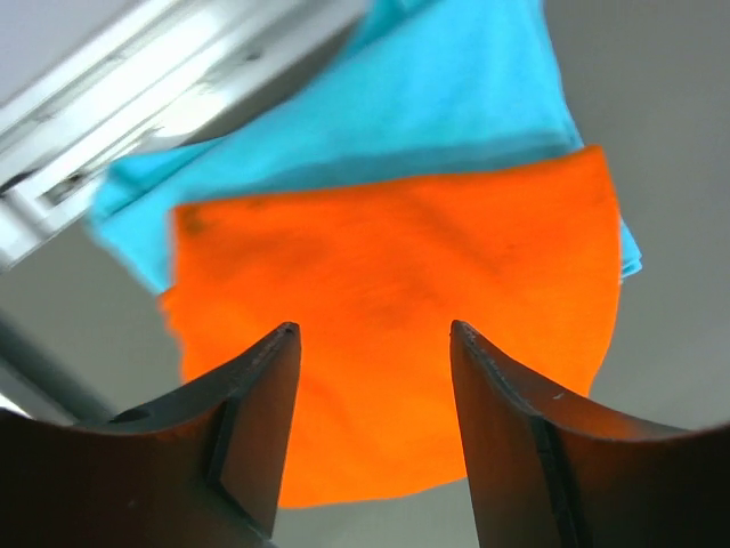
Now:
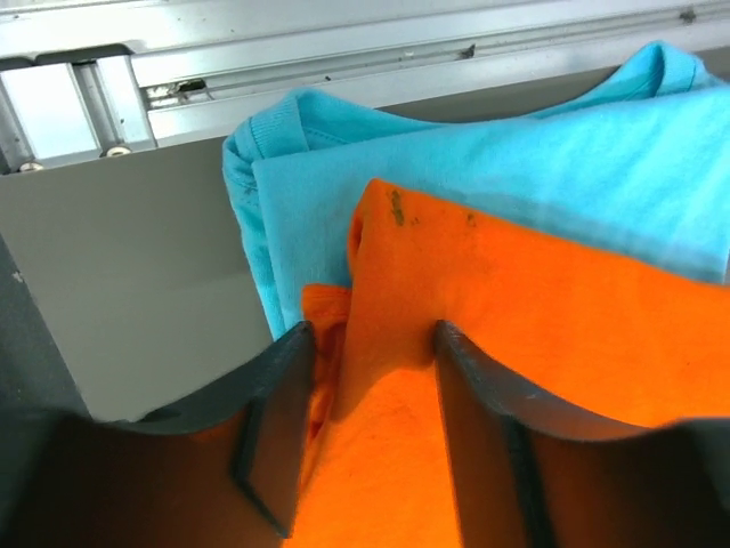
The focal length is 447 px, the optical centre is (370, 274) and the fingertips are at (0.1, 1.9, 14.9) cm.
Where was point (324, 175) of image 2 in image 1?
[150, 213]
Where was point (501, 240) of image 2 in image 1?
[288, 210]
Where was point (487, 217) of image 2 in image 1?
[272, 197]
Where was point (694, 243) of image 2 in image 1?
[516, 128]
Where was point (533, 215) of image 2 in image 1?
[331, 172]
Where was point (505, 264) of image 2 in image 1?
[297, 225]
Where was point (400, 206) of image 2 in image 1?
[197, 218]
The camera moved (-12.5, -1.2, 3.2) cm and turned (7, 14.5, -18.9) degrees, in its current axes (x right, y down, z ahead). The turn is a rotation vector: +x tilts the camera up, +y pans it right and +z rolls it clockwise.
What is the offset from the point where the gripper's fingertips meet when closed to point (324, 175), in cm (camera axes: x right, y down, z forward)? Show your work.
Same point in image 1: (150, 213)
Lens distortion: small
Corrected for the turn = (150, 213) rotated by (-7, -14.5, 18.9) degrees = (25, 163)
Disparity in x = 25 - 324 = -299 px
Pixels from centre = 25 - 370 = -345 px
Depth = (focal length · move right - pixels from centre · move ahead) / disparity = (447 · (-12.5) - (-345) · 3.2) / (-299) = (-5587.5 - (-1104)) / (-299) = -4483.5 / (-299) = 15.0 cm
Right of the camera = (x - centre x) · depth / focal length = (324 - 370) · 15.0 / 447 = -1.5 cm
Down from the camera = (y - centre y) · depth / focal length = (175 - 274) · 15.0 / 447 = -3.3 cm
Offset = (right, down, depth) - fingertips = (-1.5, -3.3, 15.0) - (0.1, 1.9, 14.9) = (-1.6, -5.2, 0.1) cm
Between the fingers? no
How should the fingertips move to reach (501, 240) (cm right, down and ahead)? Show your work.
Same point in image 1: (288, 210)
Lens distortion: small
Corrected for the turn = (288, 210) rotated by (-7, -14.5, 18.9) degrees = (185, 218)
Disparity in x = 185 - 501 = -316 px
Pixels from centre = 185 - 370 = -185 px
Depth = (focal length · move right - pixels from centre · move ahead) / disparity = (447 · (-12.5) - (-185) · 3.2) / (-316) = (-5587.5 - (-592)) / (-316) = -4995.5 / (-316) = 15.8 cm
Right of the camera = (x - centre x) · depth / focal length = (501 - 370) · 15.8 / 447 = 4.6 cm
Down from the camera = (y - centre y) · depth / focal length = (240 - 274) · 15.8 / 447 = -1.2 cm
Offset = (right, down, depth) - fingertips = (4.6, -1.2, 15.8) - (0.1, 1.9, 14.9) = (4.5, -3.1, 0.9) cm
Between the fingers? no
